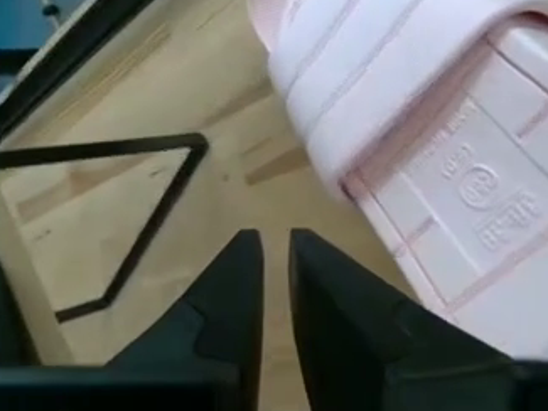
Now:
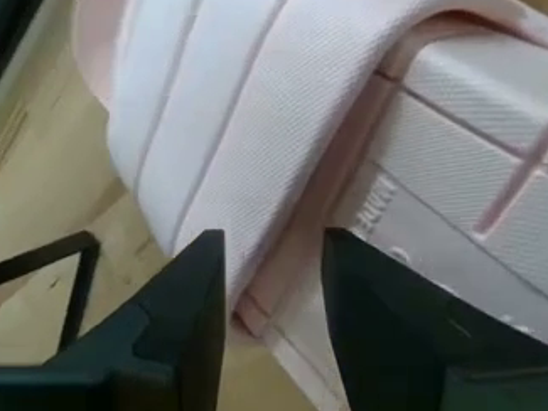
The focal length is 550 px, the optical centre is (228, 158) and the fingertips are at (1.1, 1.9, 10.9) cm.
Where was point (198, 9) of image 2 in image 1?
out of view
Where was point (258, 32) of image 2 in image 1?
[408, 4]
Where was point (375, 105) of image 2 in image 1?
[475, 57]
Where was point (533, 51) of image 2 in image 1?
out of view
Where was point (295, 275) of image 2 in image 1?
[396, 157]
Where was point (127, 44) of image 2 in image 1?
out of view
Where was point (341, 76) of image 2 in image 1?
[456, 39]
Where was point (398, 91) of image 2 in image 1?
[492, 51]
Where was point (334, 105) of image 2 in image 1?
[447, 55]
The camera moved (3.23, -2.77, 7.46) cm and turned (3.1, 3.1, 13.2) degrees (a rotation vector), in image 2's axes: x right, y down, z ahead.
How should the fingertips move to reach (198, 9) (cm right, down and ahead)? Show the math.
Match in image 1: out of view, so can't triangulate
Estimated depth ≈ 12.5 cm
Right of the camera = (x − centre x) × depth / focal length = (198 − 228) × 12.5 / 550 = -0.7 cm
Down from the camera = (y − centre y) × depth / focal length = (9 − 158) × 12.5 / 550 = -3.4 cm
Offset = (right, down, depth) − fingertips = (-0.7, -3.4, 12.5) − (1.1, 1.9, 10.9) = (-1.8, -5.3, 1.6) cm
Would closing now pinch that exact spot? no
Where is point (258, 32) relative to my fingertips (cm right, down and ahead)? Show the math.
Match in image 1: (408, 4)
Lens distortion: small
Corrected for the turn = (408, 4) rotated by (-3.1, -3.1, -13.2) degrees = (338, 5)
Parallax in x = 338 − 258 = 80 px
Pixels from centre = 338 − 228 = 110 px
Depth = (focal length × move right − pixels from centre × move ahead) / parallax = (550 × 3.23 − 110 × 7.46) / 80 = (1776.5 − 820.6) / 80 = 955.9 / 80 = 11.9 cm
Right of the camera = (x − centre x) × depth / focal length = (258 − 228) × 11.9 / 550 = 0.6 cm
Down from the camera = (y − centre y) × depth / focal length = (32 − 158) × 11.9 / 550 = -2.7 cm
Offset = (right, down, depth) − fingertips = (0.6, -2.7, 11.9) − (1.1, 1.9, 10.9) = (-0.5, -4.6, 1.0) cm
Would closing now pinch that exact spot? no
